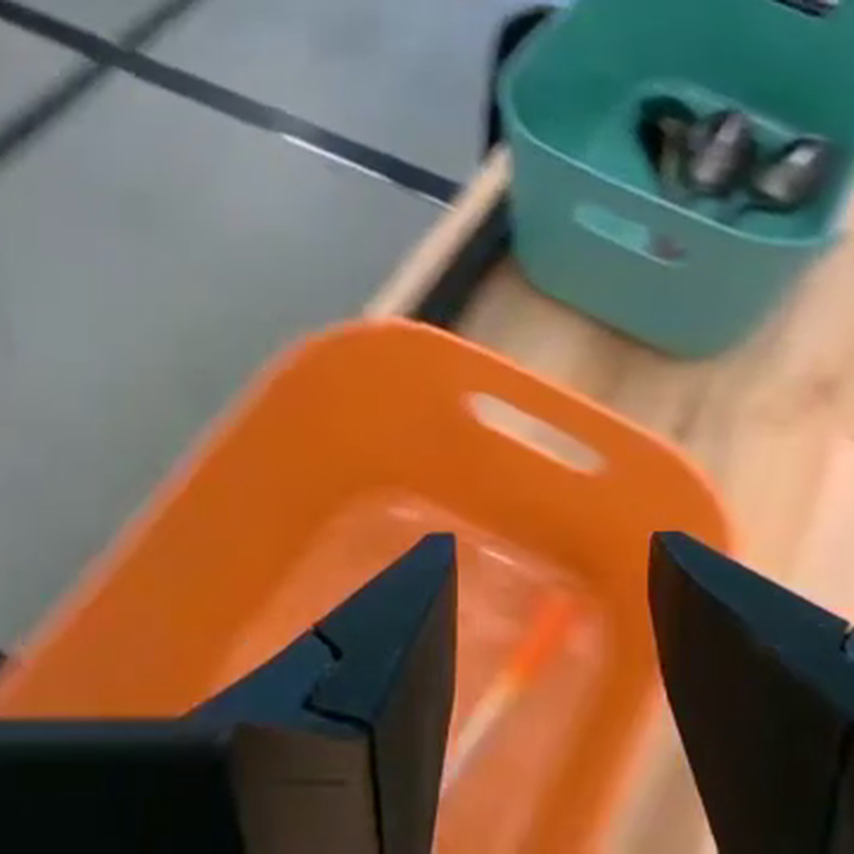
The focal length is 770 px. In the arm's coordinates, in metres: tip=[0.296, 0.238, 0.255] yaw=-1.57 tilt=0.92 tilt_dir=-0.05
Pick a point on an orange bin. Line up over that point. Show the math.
Orange bin: at (364, 454)
Where the gripper would land: (472, 806)
Gap right in the image: about -0.053 m
Gap up in the image: about 0.140 m
Image right, in the arm's axes = (cos(yaw), sin(yaw)) = (cos(-1.57), sin(-1.57)) = (0.001, -1.000)
Image up, in the arm's axes = (-sin(yaw), cos(yaw)) = (1.000, 0.001)
Move = gap right * image right + gap up * image up = -0.053 * (0.001, -1.000) + 0.140 * (1.000, 0.001) = (0.140, 0.053) m
Goal = tip + move = (0.296, 0.238) + (0.140, 0.053) = (0.436, 0.291) m
Distance to move = sqrt(0.140^2 + 0.053^2) = 0.150 m
Lined up before the move (within 0.02 m)? 0.150 >= 0.02, so no
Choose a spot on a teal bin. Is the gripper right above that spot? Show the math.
Teal bin: at (679, 276)
Where the gripper would land: (472, 806)
Gap right in the image: about 0.098 m
Gap up in the image: about 0.231 m
Image right, in the arm's axes = (cos(yaw), sin(yaw)) = (cos(-1.57), sin(-1.57)) = (0.001, -1.000)
Image up, in the arm's axes = (-sin(yaw), cos(yaw)) = (1.000, 0.001)
Move = gap right * image right + gap up * image up = 0.098 * (0.001, -1.000) + 0.231 * (1.000, 0.001) = (0.231, -0.098) m
Goal = tip + move = (0.296, 0.238) + (0.231, -0.098) = (0.527, 0.140) m
Distance to move = sqrt(0.231^2 + (-0.098)^2) = 0.251 m
Lined up (within 0.02 m)? 0.251 >= 0.02, so no
